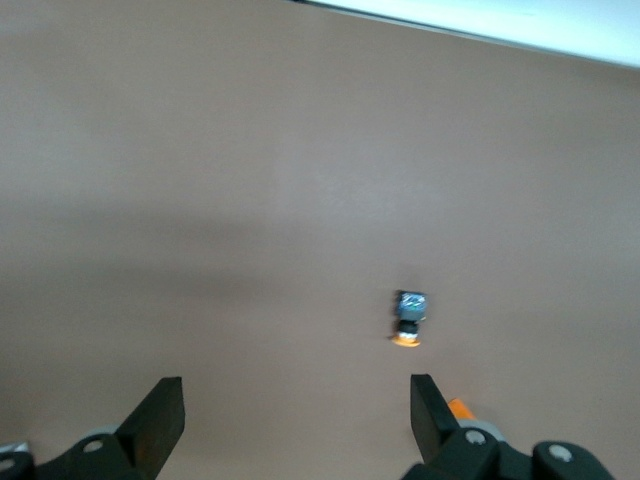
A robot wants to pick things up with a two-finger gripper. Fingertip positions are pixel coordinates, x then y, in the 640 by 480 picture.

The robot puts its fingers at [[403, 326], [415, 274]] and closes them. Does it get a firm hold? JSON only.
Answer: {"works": false, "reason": "finger_hits_object"}

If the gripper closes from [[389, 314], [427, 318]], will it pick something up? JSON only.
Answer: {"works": true}

